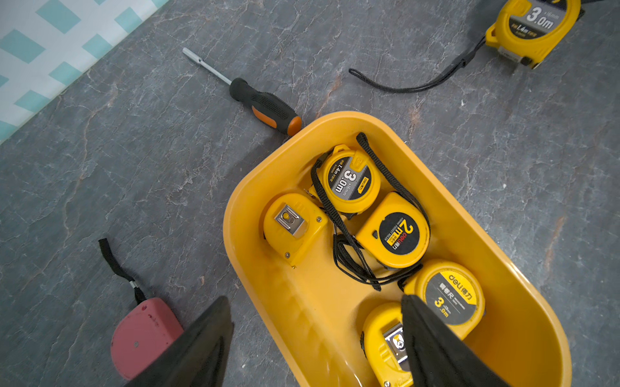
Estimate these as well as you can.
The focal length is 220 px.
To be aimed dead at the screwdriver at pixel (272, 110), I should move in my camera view up.
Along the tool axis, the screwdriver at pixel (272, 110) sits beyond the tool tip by 7 inches.
